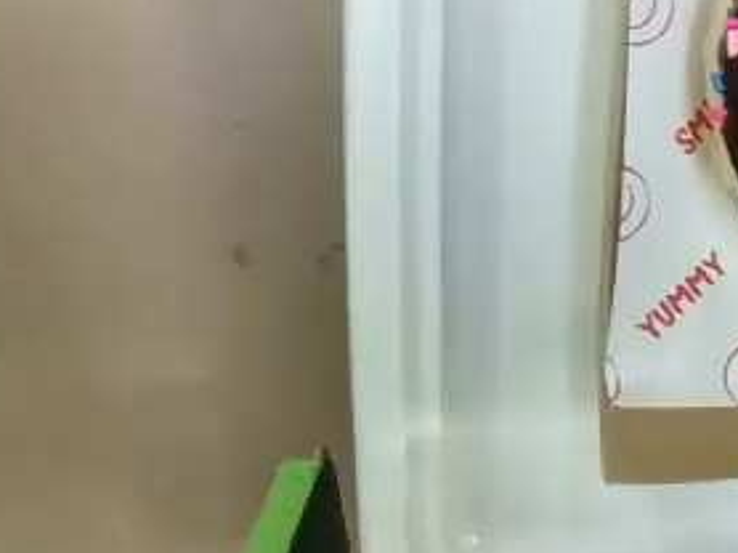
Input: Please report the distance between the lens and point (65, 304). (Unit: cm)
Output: Estimated at 22 cm.
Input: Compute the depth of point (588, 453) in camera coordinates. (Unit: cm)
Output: Roughly 23 cm.
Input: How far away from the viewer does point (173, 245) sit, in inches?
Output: Point (173, 245) sits about 9 in away.
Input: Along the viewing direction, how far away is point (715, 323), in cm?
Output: It's 22 cm away.
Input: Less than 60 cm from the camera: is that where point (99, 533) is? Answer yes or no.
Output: yes
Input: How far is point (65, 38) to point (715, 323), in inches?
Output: 7 in
